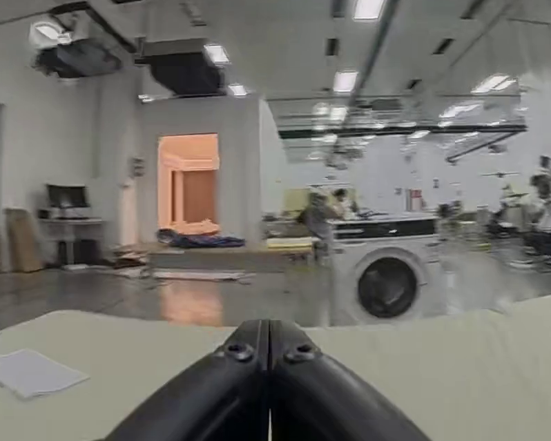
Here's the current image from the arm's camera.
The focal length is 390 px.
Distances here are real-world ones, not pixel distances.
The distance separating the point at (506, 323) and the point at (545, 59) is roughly 7.49 m.
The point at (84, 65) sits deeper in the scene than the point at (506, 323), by 4.79 m.
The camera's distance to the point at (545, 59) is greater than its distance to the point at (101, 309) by 2.51 m.
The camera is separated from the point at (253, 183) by 7.03 m.
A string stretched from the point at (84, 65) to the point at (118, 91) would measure 0.84 m.
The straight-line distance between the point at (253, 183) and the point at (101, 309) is 4.12 m.
